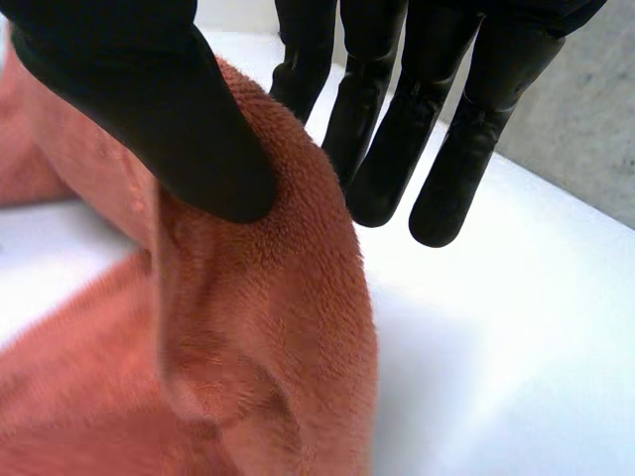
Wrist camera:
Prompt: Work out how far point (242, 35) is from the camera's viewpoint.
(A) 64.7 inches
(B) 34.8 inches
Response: B

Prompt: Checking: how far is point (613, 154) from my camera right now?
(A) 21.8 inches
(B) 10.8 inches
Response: A

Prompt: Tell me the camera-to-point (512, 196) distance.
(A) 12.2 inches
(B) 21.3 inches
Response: B

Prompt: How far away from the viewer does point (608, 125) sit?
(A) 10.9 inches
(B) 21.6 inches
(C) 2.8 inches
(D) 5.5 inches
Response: B

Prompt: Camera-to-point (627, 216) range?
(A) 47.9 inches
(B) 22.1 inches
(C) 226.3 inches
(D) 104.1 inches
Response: B

